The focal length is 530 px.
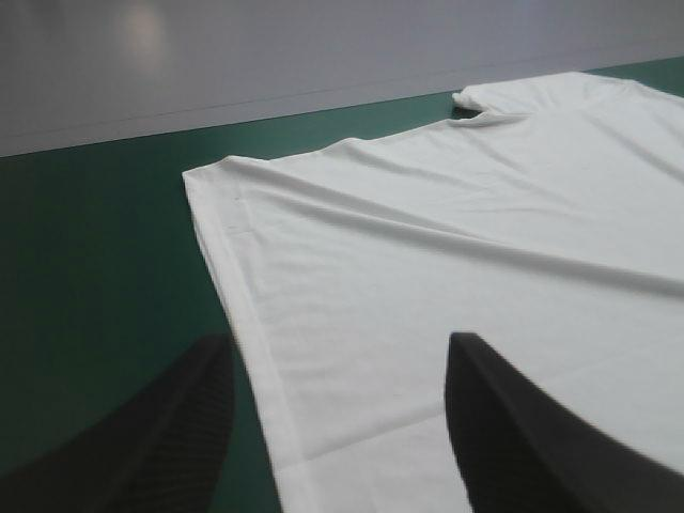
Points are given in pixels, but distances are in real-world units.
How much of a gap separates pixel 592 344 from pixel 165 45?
79.0 centimetres

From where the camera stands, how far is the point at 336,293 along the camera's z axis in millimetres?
469

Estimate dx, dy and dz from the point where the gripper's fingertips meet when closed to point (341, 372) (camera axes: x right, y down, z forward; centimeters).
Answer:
(0.1, 7.8, 28.7)

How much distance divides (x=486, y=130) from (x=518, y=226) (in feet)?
0.61

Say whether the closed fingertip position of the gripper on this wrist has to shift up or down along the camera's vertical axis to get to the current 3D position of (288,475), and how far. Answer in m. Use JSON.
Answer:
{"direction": "down", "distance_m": 0.129}

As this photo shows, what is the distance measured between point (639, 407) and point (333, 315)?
23.4cm

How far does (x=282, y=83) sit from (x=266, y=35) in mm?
186

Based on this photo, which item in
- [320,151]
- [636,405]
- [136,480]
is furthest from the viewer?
[320,151]

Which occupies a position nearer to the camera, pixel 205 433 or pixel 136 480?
pixel 136 480

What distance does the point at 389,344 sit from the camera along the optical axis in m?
0.43

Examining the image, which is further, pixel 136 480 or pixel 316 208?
pixel 316 208

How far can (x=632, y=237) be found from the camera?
1.666 feet

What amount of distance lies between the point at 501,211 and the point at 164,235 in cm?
34.5

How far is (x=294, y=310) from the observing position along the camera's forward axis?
456 mm

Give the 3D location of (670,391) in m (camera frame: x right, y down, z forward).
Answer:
(0.240, 0.117, 0.386)

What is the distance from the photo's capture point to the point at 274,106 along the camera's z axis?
28.66 inches

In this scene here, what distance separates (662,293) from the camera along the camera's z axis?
0.46 meters

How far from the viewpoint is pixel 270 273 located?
49.0 centimetres

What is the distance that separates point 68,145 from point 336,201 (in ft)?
1.17

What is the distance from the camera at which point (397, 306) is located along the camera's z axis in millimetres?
455

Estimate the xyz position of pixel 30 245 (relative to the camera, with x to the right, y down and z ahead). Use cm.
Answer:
(-30.6, 1.5, 53.2)

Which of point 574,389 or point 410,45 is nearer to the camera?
point 574,389

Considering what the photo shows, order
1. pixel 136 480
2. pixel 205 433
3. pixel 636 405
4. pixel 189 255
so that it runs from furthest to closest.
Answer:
1. pixel 189 255
2. pixel 636 405
3. pixel 205 433
4. pixel 136 480

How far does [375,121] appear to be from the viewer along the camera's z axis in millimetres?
694

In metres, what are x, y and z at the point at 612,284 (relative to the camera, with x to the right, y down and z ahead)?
(0.240, 0.048, 0.464)

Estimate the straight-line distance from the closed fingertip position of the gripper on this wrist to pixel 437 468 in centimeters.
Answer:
26.9

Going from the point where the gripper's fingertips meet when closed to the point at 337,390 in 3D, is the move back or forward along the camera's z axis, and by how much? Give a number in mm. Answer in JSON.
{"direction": "forward", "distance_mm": 275}
